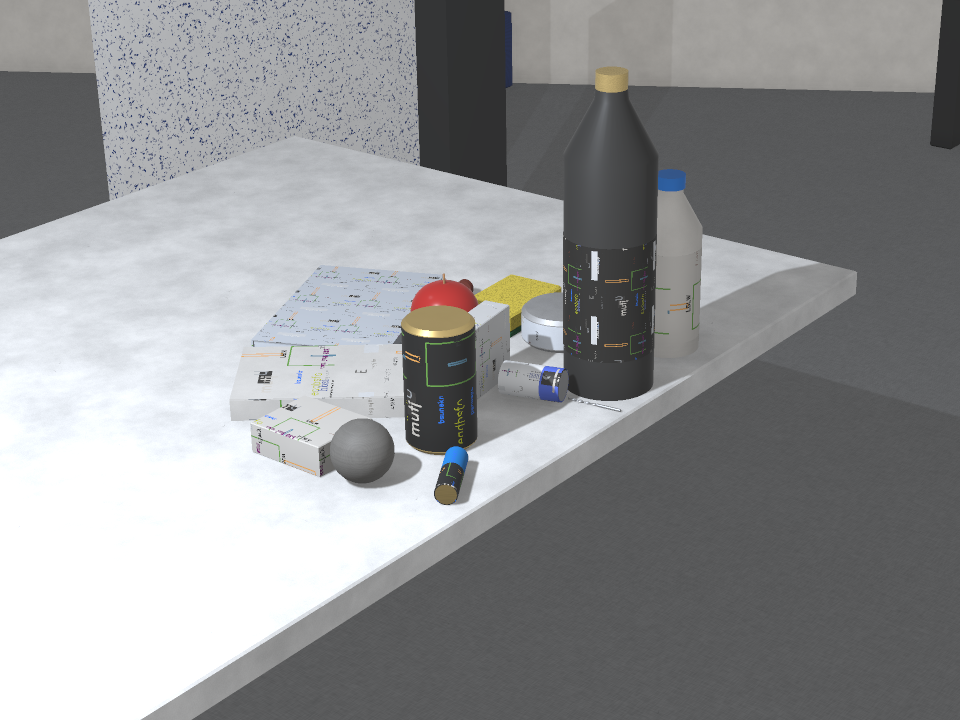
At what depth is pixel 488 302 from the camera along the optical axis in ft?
5.781

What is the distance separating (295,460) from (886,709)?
3.516 feet

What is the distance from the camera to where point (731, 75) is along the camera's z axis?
16.328 ft

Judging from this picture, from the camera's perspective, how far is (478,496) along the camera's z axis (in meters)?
1.560

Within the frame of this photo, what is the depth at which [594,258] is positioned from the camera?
167.0cm

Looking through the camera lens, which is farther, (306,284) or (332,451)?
(306,284)

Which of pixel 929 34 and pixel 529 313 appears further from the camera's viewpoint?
pixel 929 34

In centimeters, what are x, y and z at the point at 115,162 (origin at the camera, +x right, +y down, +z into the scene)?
(-62.4, -33.8, 309.6)

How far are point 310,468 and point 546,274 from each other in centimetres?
52.0

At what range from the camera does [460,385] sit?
1605mm

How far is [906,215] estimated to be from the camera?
13.235 ft

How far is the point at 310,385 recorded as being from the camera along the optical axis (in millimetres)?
1720

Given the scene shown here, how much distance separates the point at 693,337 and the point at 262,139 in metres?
1.681

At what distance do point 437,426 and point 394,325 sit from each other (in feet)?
0.912

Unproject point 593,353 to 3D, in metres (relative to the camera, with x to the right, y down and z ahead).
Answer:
(0.107, -0.006, 1.710)

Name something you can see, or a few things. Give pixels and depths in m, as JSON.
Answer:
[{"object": "battery", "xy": [533, 381], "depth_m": 1.715}, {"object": "box", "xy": [300, 434], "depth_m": 1.607}]

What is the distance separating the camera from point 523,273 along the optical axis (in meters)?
2.032

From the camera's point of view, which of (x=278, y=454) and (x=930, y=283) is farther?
(x=930, y=283)
